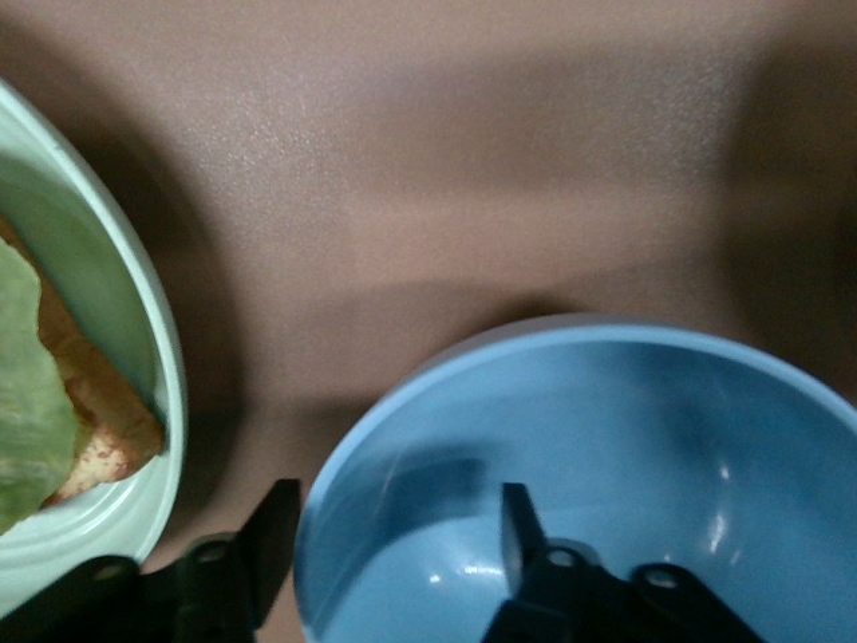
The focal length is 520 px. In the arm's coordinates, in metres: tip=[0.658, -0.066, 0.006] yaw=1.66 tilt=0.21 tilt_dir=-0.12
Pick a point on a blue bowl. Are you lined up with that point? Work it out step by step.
Blue bowl: pixel (674, 445)
Where the gripper would land: (400, 523)
Offset right in the image ≈ 0.082 m
Offset up in the image ≈ 0.029 m
Image right, in the arm's axes = (cos(yaw), sin(yaw)) = (cos(1.66), sin(1.66)) = (-0.089, 0.996)
Image up, in the arm's axes = (-sin(yaw), cos(yaw)) = (-0.996, -0.089)
Move = offset right × image right + offset up × image up = 0.082 × (-0.089, 0.996) + 0.029 × (-0.996, -0.089) = (-0.036, 0.079) m
Goal = tip + move = (0.658, -0.066) + (-0.036, 0.079) = (0.622, 0.013) m
Distance to move = √((-0.036)² + 0.079²) = 0.087 m
Lined up (within 0.02 m)? 0.087 ≥ 0.02, so no
